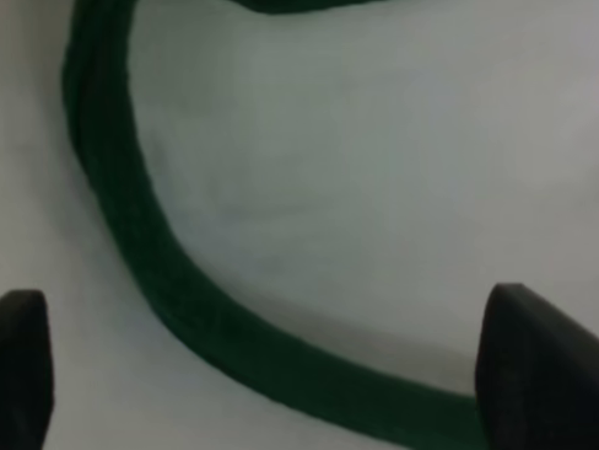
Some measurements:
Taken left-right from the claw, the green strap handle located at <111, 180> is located 0.035 meters to the left.
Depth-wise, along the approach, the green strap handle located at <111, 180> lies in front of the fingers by 0.059 meters.
